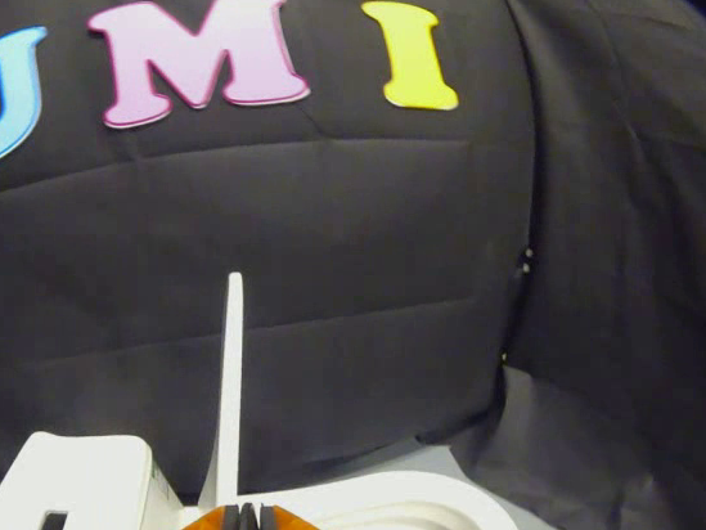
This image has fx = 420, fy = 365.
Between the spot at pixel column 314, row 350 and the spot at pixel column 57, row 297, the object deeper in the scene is the spot at pixel column 314, row 350.
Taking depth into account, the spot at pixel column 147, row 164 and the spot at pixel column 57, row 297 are 35.4 cm apart.
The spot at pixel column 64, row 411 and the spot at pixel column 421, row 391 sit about 90.6 cm from each other.
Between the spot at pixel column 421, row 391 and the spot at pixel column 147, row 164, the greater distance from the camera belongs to the spot at pixel column 421, row 391.
